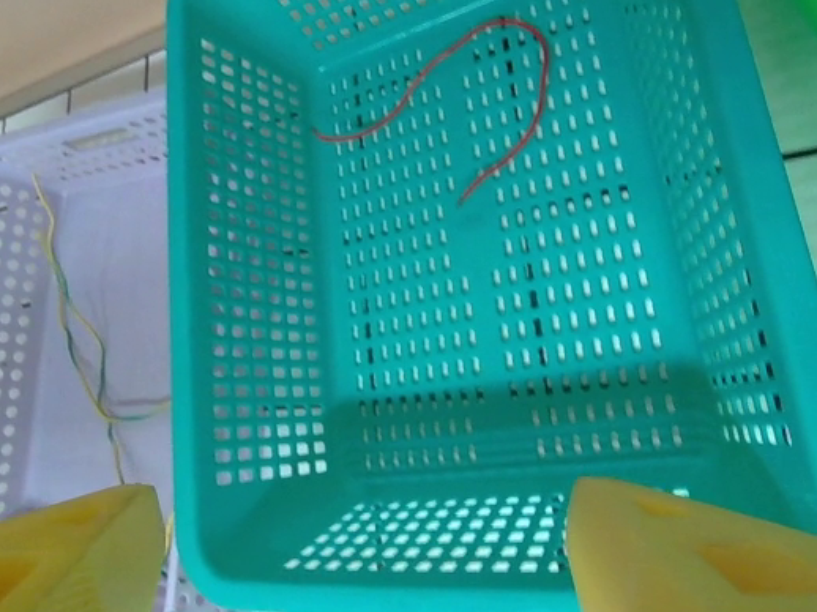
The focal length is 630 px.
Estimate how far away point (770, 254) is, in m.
0.19
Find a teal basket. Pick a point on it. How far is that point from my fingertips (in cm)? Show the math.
Where the fingertips would meet: pixel (363, 514), depth ≈ 9.3 cm
Teal basket: pixel (240, 373), depth ≈ 32.7 cm
Forward = object depth − fingertip depth = 32.7 − 9.3 = 23.4 cm
Right of the fingertips ≈ -5.9 cm
Down from the fingertips ≈ 1.2 cm
Straight-line distance = √(forward² + right² + down²) = √(23.4² + (-5.9)² + 1.2²) = 24.2 cm
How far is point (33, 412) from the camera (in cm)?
50.7
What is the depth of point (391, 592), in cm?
23.3
